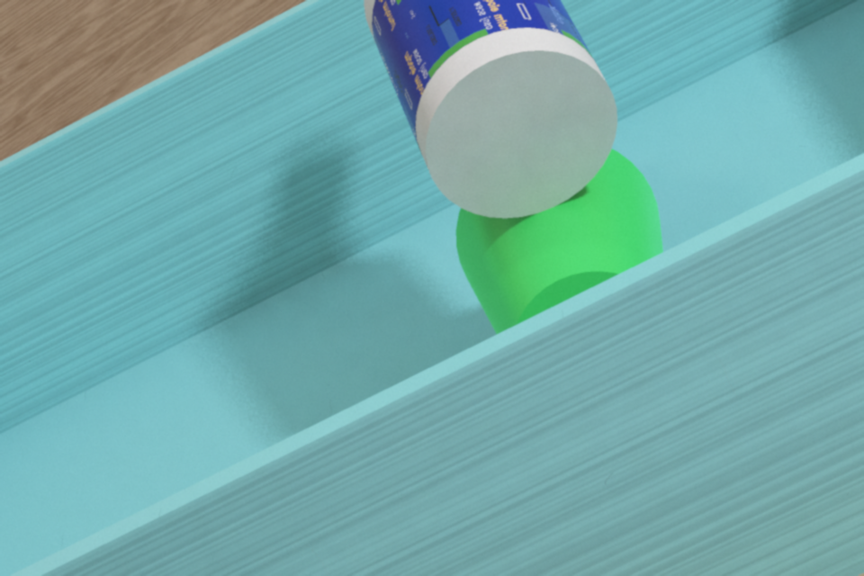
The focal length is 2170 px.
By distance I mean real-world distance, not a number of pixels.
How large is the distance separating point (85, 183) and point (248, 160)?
0.076 metres

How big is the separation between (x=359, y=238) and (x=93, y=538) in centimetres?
40.3

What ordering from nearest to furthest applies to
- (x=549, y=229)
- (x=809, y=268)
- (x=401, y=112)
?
1. (x=809, y=268)
2. (x=549, y=229)
3. (x=401, y=112)

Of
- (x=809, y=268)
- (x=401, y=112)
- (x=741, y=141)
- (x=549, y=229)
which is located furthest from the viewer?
(x=401, y=112)

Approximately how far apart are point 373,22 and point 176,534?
0.846ft

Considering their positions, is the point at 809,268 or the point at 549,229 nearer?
the point at 809,268

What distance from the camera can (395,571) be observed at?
0.632 m

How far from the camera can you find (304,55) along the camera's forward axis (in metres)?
0.973

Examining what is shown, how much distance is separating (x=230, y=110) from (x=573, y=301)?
0.407 metres

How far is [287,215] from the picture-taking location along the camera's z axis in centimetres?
100.6

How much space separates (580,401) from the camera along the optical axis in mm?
612

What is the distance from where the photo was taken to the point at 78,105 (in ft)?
13.187

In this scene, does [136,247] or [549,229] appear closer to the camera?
[549,229]

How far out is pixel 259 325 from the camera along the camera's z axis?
39.45 inches

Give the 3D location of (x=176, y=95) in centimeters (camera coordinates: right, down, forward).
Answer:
(-11.5, -8.7, 97.7)

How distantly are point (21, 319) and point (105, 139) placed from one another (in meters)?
0.100

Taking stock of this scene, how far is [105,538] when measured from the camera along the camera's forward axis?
62.4cm

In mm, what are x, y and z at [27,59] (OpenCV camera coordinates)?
(-739, -417, 3958)

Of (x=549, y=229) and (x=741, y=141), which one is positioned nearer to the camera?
(x=549, y=229)

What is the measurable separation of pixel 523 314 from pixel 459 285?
0.195 meters

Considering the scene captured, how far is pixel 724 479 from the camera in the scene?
24.66 inches

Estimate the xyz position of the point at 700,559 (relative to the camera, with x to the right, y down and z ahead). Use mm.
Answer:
(79, 80, 638)

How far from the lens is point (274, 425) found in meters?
0.908
